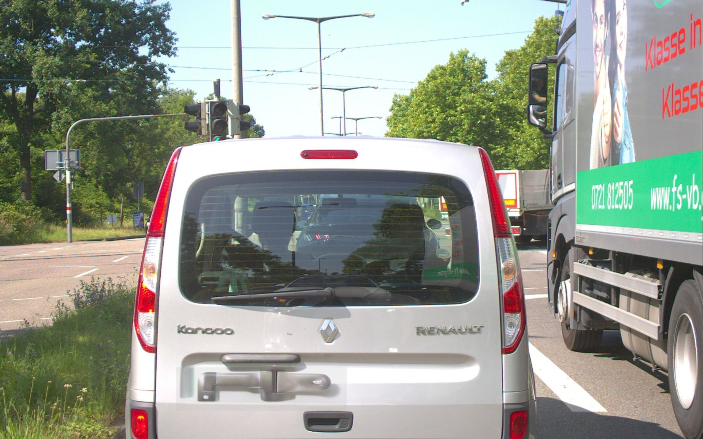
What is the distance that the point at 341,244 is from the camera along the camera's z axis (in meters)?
4.92

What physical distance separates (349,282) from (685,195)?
353cm

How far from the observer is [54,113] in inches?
2912

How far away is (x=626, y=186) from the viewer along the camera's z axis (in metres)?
9.74

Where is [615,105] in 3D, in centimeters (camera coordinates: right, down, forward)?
(217, -88, 1019)

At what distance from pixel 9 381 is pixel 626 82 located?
5.13m

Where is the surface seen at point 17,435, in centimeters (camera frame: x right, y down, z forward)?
(-163, 108, 617)

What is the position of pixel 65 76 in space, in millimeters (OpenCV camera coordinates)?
(-15259, -7403, 67556)

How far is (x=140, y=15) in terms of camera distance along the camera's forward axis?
73.1 m

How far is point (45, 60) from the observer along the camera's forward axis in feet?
223

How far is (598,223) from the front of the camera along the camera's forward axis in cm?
1086

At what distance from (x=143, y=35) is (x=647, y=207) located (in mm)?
66712

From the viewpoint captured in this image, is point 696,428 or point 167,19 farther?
point 167,19

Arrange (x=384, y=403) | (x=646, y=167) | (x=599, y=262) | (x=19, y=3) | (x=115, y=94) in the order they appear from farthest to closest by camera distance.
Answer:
(x=19, y=3)
(x=115, y=94)
(x=599, y=262)
(x=646, y=167)
(x=384, y=403)

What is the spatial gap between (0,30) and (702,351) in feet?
212

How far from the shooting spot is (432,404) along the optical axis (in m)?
4.99

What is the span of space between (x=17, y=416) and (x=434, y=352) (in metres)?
3.13

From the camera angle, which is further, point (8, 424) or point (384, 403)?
point (8, 424)

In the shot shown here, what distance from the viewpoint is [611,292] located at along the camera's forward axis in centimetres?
1115

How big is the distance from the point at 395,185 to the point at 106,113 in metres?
63.6

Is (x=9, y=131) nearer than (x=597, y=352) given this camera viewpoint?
No

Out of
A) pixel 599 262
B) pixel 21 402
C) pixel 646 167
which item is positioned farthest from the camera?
pixel 599 262

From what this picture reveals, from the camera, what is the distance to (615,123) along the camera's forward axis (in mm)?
10231
